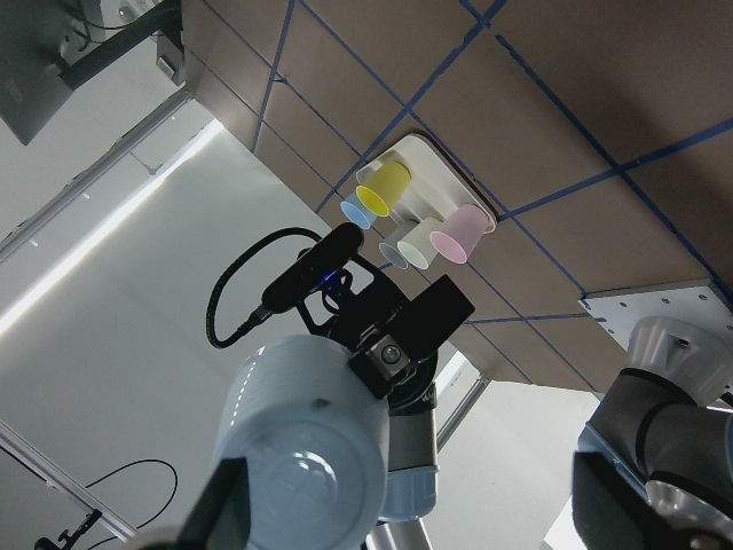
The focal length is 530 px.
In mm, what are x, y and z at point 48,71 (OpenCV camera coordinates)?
(-693, -440, 1146)

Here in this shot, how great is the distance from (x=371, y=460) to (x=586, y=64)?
506mm

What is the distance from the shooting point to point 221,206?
8.312 ft

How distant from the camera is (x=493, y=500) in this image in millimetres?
2688

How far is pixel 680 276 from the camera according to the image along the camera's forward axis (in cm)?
71.3

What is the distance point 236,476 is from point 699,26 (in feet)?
1.722

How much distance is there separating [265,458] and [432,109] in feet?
2.223

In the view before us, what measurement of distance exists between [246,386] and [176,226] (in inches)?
93.66

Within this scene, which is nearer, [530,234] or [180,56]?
[530,234]

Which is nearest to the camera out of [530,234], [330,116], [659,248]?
[659,248]

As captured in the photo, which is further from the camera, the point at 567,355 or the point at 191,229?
the point at 191,229

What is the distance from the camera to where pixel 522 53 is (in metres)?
0.604

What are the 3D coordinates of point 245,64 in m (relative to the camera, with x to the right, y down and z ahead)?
(-0.251, -0.429, 1.086)

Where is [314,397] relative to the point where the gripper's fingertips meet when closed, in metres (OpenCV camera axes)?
(-0.034, -0.007, 0.059)

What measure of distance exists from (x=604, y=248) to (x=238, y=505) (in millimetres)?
749

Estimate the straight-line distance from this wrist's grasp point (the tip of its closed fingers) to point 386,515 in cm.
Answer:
34.3

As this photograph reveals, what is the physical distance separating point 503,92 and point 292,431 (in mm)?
579

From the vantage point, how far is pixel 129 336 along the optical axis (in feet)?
7.682

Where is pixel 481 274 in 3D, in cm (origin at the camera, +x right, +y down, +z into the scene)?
(23.4, -0.1, 110.8)

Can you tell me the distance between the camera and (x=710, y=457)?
0.583 metres

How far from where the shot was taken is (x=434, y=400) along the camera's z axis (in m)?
0.486

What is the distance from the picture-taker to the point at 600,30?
20.48 inches

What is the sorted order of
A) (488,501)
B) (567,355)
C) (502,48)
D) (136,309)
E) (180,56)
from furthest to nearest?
(488,501), (136,309), (180,56), (567,355), (502,48)

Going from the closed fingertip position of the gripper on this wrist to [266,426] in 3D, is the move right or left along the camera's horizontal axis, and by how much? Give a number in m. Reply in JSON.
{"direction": "left", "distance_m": 0.053}

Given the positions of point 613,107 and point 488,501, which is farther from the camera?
point 488,501

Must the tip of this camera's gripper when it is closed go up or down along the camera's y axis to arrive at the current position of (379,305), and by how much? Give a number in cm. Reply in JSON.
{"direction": "up", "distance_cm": 3.6}

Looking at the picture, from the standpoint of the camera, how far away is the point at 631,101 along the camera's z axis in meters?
0.557
